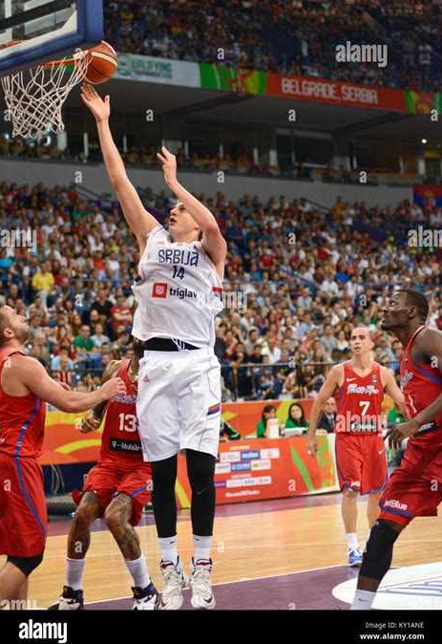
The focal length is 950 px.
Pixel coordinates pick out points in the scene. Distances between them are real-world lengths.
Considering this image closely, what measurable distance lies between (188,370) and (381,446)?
462 cm

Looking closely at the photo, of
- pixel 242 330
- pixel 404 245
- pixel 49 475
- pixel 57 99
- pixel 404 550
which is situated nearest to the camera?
pixel 57 99

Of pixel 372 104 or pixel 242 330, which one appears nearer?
pixel 242 330

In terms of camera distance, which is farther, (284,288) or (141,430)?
(284,288)

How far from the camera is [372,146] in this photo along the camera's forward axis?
114 ft

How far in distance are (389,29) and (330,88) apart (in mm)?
5621

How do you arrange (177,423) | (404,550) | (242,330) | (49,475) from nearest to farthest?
(177,423)
(404,550)
(49,475)
(242,330)

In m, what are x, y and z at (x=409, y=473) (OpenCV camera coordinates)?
(1.20, 0.96, 6.05)

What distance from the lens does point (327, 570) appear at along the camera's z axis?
8872 millimetres

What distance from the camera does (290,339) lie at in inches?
769

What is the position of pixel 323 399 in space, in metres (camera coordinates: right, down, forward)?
(1.08, 0.83, 10.11)

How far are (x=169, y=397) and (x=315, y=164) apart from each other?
2826 cm

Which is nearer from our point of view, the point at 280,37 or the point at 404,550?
the point at 404,550

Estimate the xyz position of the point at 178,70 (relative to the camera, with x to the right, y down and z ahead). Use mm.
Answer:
(-1188, -6956, 26336)

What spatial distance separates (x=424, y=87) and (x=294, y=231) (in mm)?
8831

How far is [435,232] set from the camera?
3225 centimetres

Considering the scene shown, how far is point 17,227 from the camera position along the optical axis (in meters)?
21.1

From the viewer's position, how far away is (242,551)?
10.3 metres

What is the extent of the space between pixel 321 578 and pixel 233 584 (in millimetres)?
808

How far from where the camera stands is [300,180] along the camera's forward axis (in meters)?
31.7

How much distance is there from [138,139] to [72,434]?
16691mm

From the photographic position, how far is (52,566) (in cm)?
983

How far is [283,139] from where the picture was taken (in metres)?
32.8
